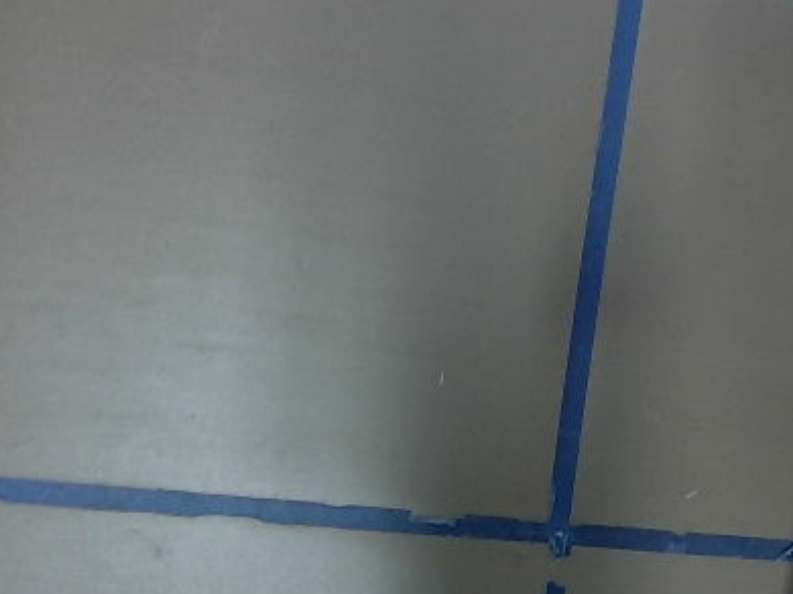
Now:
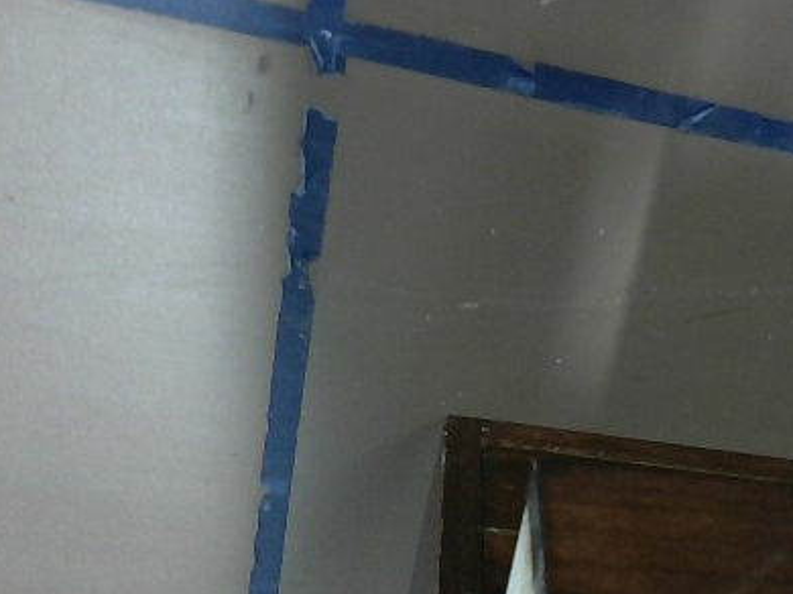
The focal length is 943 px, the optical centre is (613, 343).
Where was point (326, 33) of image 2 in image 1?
[559, 533]
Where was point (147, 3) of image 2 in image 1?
[453, 531]
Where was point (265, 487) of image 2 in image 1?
out of view
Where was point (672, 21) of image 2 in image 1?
[765, 496]
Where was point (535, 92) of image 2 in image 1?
[686, 550]
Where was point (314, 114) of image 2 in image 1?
[550, 584]
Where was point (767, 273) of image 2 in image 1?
out of view
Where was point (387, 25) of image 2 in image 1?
[595, 524]
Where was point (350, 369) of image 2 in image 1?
out of view
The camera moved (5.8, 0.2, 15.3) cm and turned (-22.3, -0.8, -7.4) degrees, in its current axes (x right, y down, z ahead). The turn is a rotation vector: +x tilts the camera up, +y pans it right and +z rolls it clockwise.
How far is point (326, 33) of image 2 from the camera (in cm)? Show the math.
Match in image 1: (559, 533)
Lens distortion: small
Corrected for the turn = (559, 533) rotated by (22.3, 0.8, 7.4) degrees = (572, 155)
Shift in x = 572 − 326 = 246 px
Pixels from centre = 572 − 613 = -41 px
Depth = (focal length × move right − pixels from centre × move ahead) ÷ shift = (943 × 5.8 − (-41) × 15.3) ÷ 246 = (5469.4 − (-627.3)) ÷ 246 = 6096.7 ÷ 246 = 24.8 cm
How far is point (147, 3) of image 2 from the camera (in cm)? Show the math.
Match in image 1: (453, 531)
Lens distortion: small
Corrected for the turn = (453, 531) rotated by (22.3, 0.8, 7.4) degrees = (467, 139)
Shift in x = 467 − 147 = 320 px
Pixels from centre = 467 − 613 = -146 px
Depth = (focal length × move right − pixels from centre × move ahead) ÷ shift = (943 × 5.8 − (-146) × 15.3) ÷ 320 = (5469.4 − (-2233.8)) ÷ 320 = 7703.2 ÷ 320 = 24.1 cm
